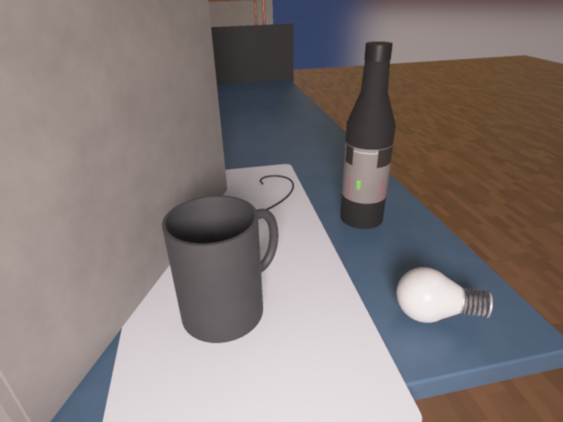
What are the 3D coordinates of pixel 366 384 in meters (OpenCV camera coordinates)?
(0.071, 0.145, 0.328)

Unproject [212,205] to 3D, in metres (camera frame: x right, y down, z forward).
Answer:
(-0.068, -0.005, 0.383)

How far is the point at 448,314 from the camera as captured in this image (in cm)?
36.7

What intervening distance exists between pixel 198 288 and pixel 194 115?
0.25 m

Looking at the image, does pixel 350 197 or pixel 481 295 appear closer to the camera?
pixel 481 295

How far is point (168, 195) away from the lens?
44.9 centimetres

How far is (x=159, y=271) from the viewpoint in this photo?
447mm

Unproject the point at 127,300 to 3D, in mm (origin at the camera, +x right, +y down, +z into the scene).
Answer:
(-154, 89, 390)

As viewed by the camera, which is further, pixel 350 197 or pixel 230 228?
pixel 350 197

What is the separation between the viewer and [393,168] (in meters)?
2.30

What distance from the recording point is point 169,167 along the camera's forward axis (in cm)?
44.4

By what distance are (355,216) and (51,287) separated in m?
0.36

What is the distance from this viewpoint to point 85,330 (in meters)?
0.33

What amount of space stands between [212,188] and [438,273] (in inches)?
13.19

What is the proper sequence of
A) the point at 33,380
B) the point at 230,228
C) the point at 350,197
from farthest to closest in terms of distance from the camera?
the point at 350,197, the point at 230,228, the point at 33,380

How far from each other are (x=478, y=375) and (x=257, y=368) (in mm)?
195

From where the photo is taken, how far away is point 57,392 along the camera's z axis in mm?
309

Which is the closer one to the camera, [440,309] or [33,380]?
[33,380]

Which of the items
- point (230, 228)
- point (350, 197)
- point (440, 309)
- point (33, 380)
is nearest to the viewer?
point (33, 380)

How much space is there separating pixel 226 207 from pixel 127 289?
12.9 cm

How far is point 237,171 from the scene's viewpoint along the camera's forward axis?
0.69 m

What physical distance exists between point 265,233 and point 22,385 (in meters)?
0.31

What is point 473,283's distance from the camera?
17.15 inches
